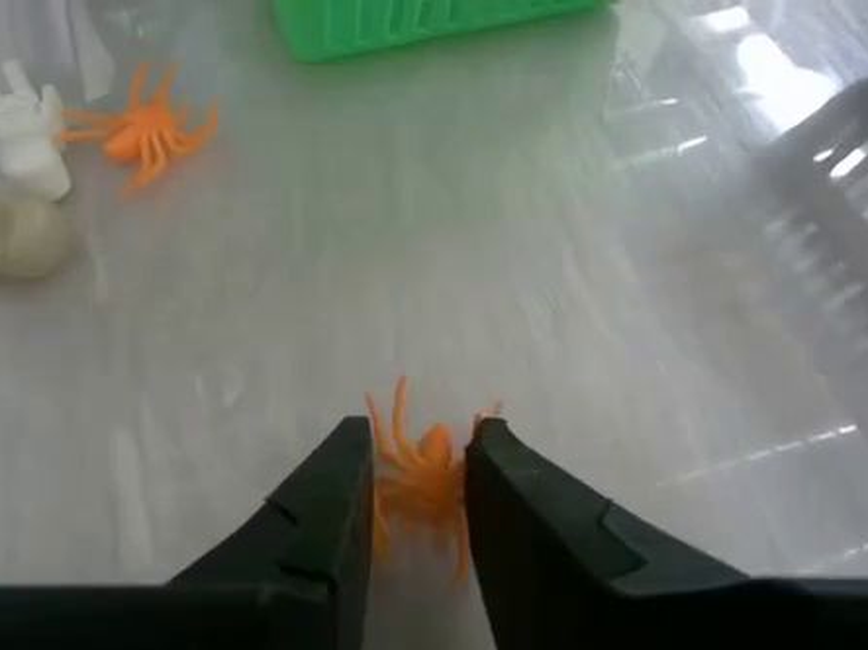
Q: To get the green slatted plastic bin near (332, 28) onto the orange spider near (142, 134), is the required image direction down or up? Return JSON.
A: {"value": "down"}
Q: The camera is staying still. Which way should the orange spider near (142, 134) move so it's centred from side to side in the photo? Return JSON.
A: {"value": "right"}
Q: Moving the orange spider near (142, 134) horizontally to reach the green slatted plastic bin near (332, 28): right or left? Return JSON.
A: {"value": "right"}
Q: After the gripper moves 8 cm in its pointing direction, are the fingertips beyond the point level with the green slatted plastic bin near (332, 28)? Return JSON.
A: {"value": true}
